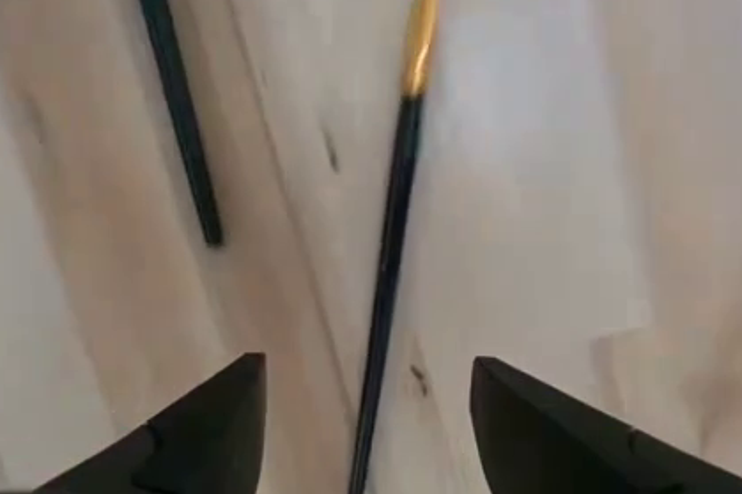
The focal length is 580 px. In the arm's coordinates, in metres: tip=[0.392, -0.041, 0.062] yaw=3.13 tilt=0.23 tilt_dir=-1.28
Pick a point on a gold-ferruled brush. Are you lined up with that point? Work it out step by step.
Gold-ferruled brush: pixel (390, 225)
Spot straight below the gripper: (366, 308)
Error right in the image ~ 0.007 m
Error up in the image ~ 0.026 m
Image right, in the arm's axes = (cos(yaw), sin(yaw)) = (cos(3.13), sin(3.13)) = (-1.000, 0.012)
Image up, in the arm's axes = (-sin(yaw), cos(yaw)) = (-0.012, -1.000)
Move = error right * image right + error up * image up = 0.007 * (-1.000, 0.012) + 0.026 * (-0.012, -1.000) = (-0.007, -0.026) m
New position = tip + move = (0.392, -0.041) + (-0.007, -0.026) = (0.385, -0.067) m
Length of the move = sqrt((-0.007)**2 + (-0.026)**2) = 0.027 m
Lined up (within 0.02 m)? 0.027 >= 0.02, so no
